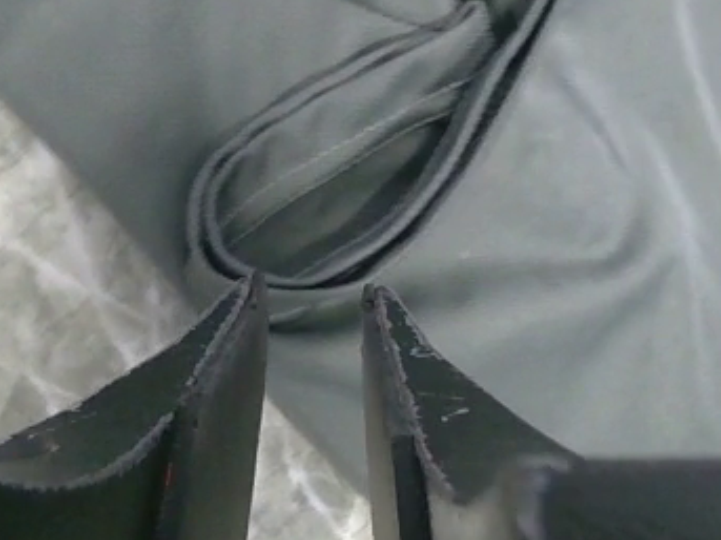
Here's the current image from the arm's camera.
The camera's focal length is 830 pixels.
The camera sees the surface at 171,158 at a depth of 197 mm.
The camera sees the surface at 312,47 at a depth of 202 mm.
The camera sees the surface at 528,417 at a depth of 236 mm.
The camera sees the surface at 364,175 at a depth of 212 mm.
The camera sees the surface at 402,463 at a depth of 76 mm.
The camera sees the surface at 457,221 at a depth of 215 mm.
